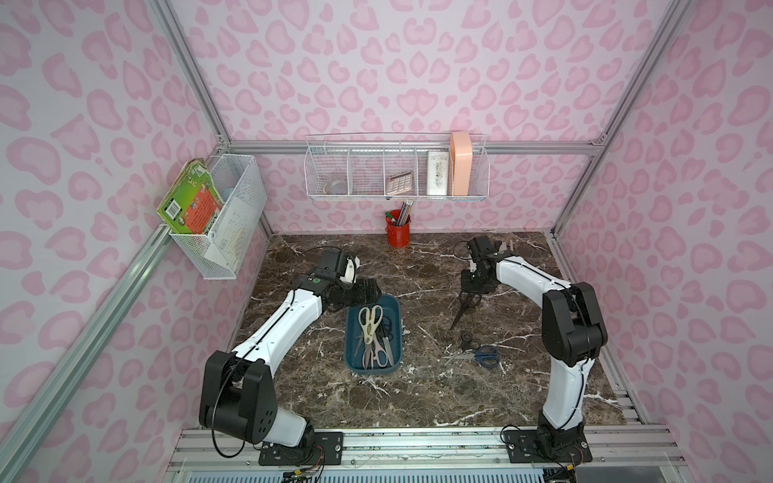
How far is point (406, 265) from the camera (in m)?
1.128
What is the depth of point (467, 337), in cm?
94.0
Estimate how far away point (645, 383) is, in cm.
84.9
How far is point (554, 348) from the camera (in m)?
0.554
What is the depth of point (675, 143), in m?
0.748
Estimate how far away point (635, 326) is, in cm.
88.8
